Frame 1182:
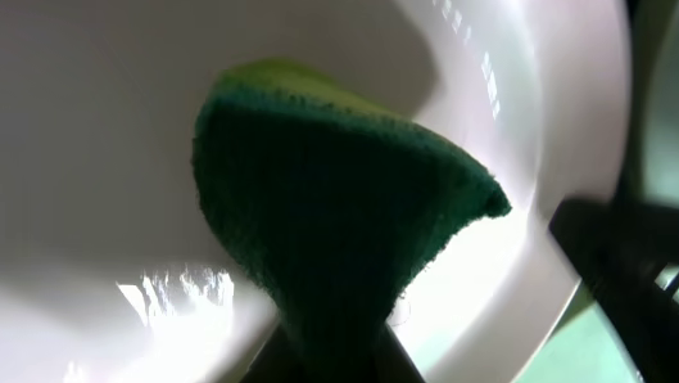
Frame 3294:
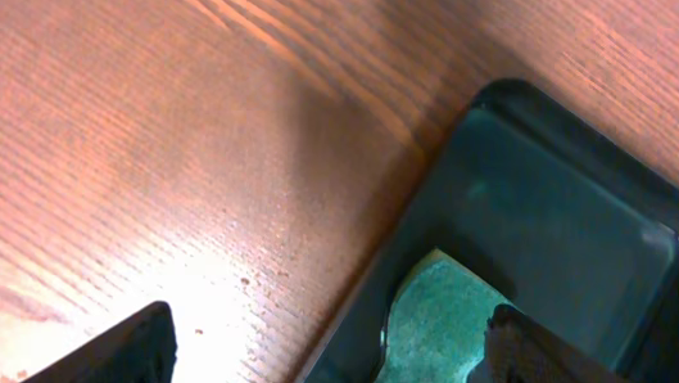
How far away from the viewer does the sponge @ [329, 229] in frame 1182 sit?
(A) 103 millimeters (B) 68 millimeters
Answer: B
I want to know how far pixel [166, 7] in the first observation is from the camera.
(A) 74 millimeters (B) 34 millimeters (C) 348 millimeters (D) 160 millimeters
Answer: A
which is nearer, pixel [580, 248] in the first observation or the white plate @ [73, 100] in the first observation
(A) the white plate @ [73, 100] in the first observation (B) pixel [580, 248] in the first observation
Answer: A
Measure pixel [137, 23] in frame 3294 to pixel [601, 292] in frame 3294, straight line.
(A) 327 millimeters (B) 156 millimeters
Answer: A
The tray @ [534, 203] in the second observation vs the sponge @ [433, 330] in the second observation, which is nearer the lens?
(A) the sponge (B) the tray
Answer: A
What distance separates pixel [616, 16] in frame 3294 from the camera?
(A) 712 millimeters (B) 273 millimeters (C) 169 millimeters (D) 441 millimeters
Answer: B
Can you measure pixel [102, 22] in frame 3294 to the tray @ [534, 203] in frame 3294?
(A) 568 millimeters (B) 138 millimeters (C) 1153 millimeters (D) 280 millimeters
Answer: D
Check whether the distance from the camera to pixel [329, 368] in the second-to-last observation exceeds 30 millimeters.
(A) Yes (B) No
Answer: A
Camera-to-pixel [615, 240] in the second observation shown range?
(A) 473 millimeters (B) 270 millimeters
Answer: B
